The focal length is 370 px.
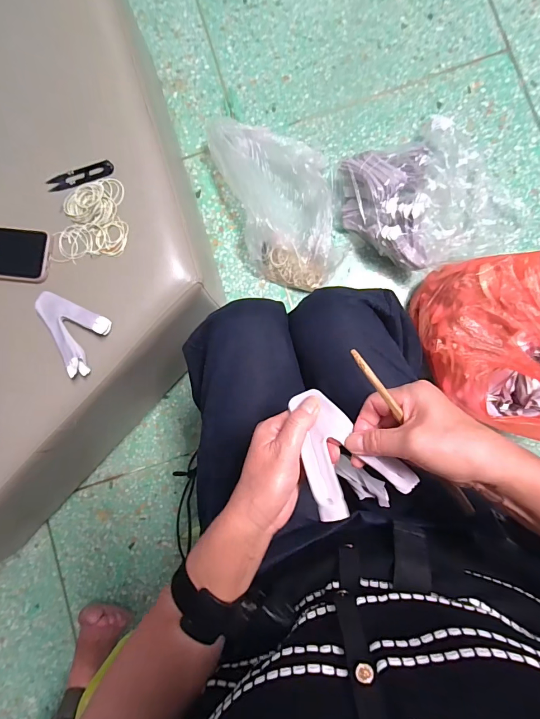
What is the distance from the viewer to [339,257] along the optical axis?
841mm

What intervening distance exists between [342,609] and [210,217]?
0.87 meters

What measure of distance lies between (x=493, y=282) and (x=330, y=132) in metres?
0.56

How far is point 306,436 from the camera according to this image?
1.068 feet

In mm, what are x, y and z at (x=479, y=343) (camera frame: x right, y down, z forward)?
(379, -30, 671)

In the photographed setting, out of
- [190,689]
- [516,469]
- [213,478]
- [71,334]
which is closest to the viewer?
[516,469]

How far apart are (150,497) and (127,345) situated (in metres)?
0.48

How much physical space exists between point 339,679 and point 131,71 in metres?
0.80

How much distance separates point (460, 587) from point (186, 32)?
1.31m

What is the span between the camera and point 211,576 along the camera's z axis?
30.3 cm

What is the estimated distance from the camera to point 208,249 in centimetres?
79.4

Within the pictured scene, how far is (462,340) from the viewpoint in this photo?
2.251 feet

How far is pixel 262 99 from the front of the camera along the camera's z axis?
37.59 inches

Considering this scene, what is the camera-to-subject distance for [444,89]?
94.0 cm

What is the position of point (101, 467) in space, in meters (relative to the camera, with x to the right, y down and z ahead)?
(-0.399, 0.256, 0.877)

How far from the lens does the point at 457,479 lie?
0.27 m

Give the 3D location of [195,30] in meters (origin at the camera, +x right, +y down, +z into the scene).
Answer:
(-0.196, -0.874, 0.983)

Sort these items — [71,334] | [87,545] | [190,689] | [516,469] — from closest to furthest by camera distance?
1. [516,469]
2. [190,689]
3. [71,334]
4. [87,545]

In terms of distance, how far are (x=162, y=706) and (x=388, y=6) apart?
4.618 feet

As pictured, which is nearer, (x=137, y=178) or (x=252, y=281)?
(x=137, y=178)

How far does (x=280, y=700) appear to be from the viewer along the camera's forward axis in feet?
0.71

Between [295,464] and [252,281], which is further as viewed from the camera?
[252,281]

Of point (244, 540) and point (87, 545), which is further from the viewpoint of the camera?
point (87, 545)
